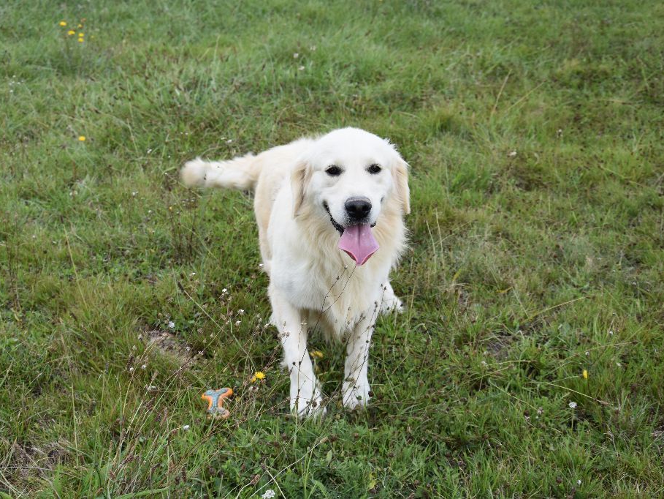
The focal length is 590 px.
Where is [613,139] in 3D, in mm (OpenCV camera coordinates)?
(2216, -866, 4680)

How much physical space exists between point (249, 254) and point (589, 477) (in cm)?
216

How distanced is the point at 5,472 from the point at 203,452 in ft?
2.33

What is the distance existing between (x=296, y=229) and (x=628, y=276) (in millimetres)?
1961

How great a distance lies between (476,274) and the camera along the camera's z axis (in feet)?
11.3

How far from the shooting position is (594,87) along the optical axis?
17.3 ft

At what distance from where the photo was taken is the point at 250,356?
8.81ft

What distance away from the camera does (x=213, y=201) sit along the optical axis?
3.92 m

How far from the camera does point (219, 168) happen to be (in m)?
3.98

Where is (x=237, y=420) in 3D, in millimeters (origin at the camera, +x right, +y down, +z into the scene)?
(-355, 637, 2191)

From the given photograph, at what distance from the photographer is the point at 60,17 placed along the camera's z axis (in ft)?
19.4

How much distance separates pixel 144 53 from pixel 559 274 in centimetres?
402

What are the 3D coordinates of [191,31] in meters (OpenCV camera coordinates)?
(-1.39, -2.15, 5.78)

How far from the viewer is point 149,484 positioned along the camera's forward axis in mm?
1918

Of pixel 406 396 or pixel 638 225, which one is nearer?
pixel 406 396

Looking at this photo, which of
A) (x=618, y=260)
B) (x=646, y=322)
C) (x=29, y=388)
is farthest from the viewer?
(x=618, y=260)

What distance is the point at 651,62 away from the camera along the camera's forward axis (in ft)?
18.0

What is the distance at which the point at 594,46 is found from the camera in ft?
19.0

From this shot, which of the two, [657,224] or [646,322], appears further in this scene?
[657,224]

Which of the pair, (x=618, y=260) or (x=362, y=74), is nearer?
(x=618, y=260)

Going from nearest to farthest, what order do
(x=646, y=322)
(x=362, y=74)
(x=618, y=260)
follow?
(x=646, y=322) < (x=618, y=260) < (x=362, y=74)

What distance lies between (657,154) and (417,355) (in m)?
2.82

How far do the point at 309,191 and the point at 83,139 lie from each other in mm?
2376
